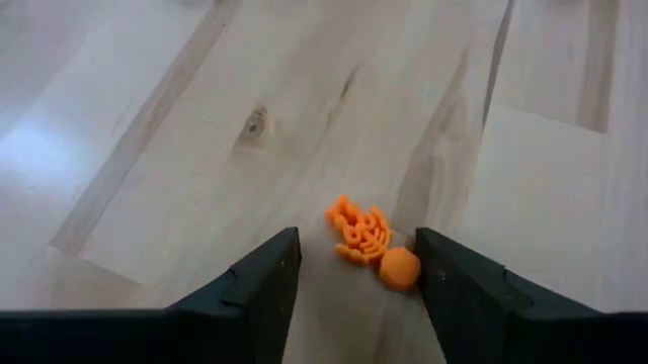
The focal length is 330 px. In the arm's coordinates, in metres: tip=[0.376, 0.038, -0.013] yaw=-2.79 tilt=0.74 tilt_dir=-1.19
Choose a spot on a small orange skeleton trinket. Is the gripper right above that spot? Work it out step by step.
Small orange skeleton trinket: at (366, 240)
Spot straight below the gripper: (357, 242)
Gap right in the picture ≈ 0.002 m
Gap up in the picture ≈ -0.001 m
Picture right, in the arm's axes = (cos(yaw), sin(yaw)) = (cos(-2.79), sin(-2.79)) = (-0.939, -0.344)
Picture up, in the arm's axes = (-sin(yaw), cos(yaw)) = (0.344, -0.939)
Move = gap right · picture right + gap up · picture up = 0.002 · (-0.939, -0.344) + (-0.001) · (0.344, -0.939) = (-0.002, 0.000) m
Target = tip + move = (0.376, 0.038) + (-0.002, 0.000) = (0.374, 0.038) m
Length of the move = √((-0.002)² + 0.000²) = 0.002 m
Lined up (within 0.02 m)? 0.002 < 0.02, so yes
